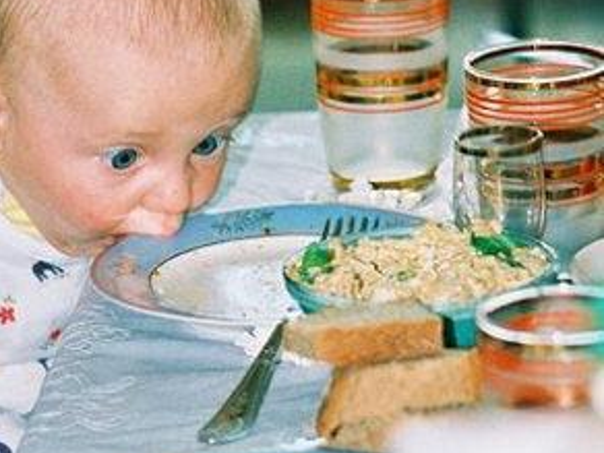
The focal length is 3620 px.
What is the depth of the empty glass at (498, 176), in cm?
167.2
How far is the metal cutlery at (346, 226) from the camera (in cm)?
178.3
